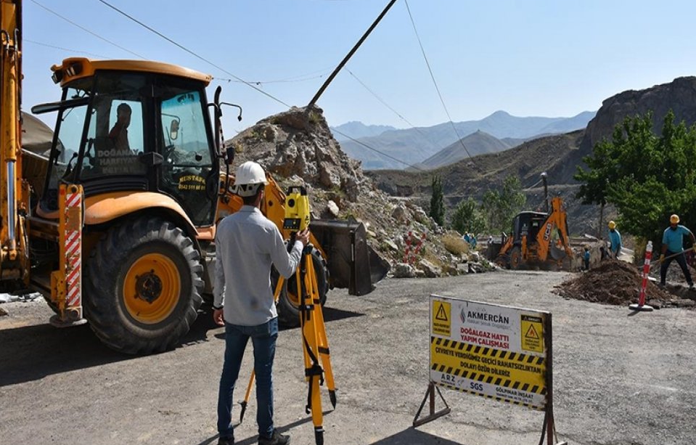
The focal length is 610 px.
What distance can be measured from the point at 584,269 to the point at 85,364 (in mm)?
21811

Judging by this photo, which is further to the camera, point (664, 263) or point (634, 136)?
point (634, 136)

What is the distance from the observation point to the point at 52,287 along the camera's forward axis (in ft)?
21.9

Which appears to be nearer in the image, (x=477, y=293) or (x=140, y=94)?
(x=140, y=94)

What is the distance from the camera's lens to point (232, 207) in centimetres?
924

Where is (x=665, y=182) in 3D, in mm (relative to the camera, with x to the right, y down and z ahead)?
(15720, -1979, 30288)

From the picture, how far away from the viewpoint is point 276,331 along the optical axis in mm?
4649

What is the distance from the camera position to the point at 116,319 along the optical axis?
699 centimetres

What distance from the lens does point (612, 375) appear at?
22.0 feet

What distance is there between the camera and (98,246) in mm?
7052

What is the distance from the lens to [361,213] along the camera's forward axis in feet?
60.9

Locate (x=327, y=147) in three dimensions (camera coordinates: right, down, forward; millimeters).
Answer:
(-676, -2515, 20402)

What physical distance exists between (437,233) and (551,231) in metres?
5.89

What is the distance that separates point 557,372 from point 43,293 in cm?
597

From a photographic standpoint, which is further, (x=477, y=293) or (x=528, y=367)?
(x=477, y=293)

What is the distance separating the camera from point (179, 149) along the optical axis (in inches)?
320

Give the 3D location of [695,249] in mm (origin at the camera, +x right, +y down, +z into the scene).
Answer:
(7636, 590, 13423)

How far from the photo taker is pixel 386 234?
18.3m

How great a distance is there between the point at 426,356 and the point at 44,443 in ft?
13.7

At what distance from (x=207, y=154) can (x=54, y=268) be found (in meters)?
2.40

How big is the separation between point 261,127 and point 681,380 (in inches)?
570

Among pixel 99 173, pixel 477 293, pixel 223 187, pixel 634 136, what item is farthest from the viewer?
pixel 634 136

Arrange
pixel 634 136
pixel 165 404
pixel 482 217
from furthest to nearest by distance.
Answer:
pixel 482 217, pixel 634 136, pixel 165 404
